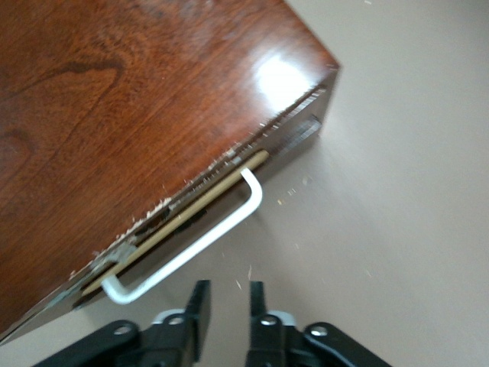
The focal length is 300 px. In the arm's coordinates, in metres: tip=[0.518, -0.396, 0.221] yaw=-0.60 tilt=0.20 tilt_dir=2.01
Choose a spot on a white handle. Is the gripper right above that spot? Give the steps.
White handle: at (116, 290)
Where the gripper would land: (270, 235)
Error right in the picture: about -0.122 m
Error up in the picture: about -0.027 m
Picture right, in the arm's axes = (cos(yaw), sin(yaw)) = (cos(-0.60), sin(-0.60)) = (0.825, -0.565)
Picture up, in the arm's axes = (-sin(yaw), cos(yaw)) = (0.565, 0.825)
Move = error right * picture right + error up * picture up = -0.122 * (0.825, -0.565) + (-0.027) * (0.565, 0.825) = (-0.116, 0.047) m
Target = tip + move = (0.518, -0.396) + (-0.116, 0.047) = (0.402, -0.349) m
Distance to move = sqrt((-0.116)^2 + 0.047^2) = 0.125 m
Lined up (within 0.02 m)? 0.125 >= 0.02, so no
